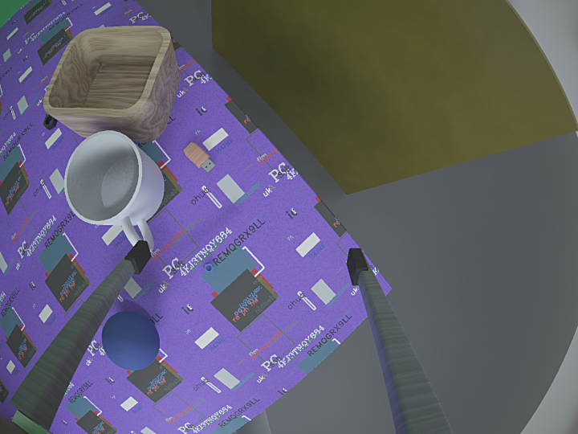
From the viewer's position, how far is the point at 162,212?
0.27 metres

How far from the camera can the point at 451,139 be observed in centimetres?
46.3

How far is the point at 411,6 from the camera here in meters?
0.31

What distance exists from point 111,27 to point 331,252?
0.37 meters

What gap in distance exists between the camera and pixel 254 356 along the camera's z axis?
28.6 centimetres

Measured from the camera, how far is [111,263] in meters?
0.25

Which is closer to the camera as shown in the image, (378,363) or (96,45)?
(96,45)

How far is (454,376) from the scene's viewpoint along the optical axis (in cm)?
121.8

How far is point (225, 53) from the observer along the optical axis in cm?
93.7

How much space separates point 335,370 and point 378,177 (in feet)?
2.84

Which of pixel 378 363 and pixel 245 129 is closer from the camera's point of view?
pixel 245 129

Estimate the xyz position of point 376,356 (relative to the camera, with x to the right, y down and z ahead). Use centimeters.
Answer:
(41.9, 67.0, 108.7)

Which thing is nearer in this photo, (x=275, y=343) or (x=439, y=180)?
(x=275, y=343)

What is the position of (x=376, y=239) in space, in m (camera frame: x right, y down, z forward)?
(0.387, 0.097, 1.106)

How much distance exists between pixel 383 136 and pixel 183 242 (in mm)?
572

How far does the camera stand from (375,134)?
66.1 centimetres

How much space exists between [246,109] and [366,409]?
1.56 metres
